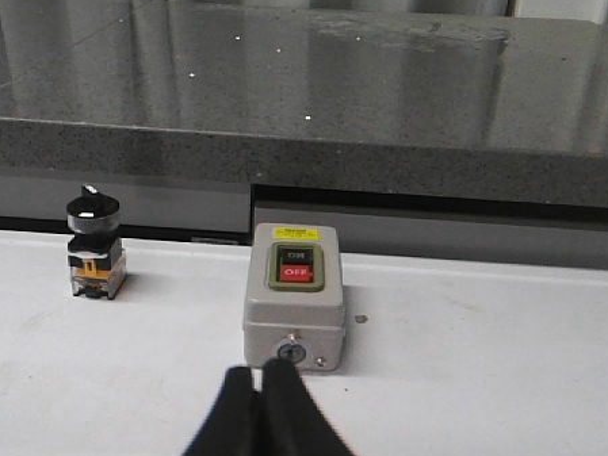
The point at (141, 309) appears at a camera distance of 0.446 m.
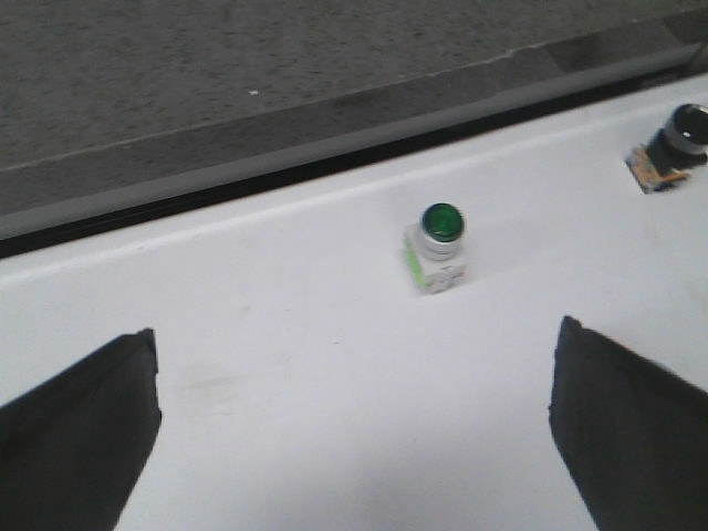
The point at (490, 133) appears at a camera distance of 0.443 m.
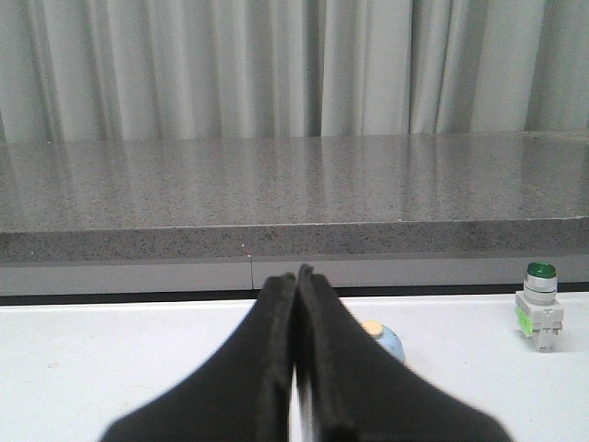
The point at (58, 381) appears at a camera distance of 0.416 m.
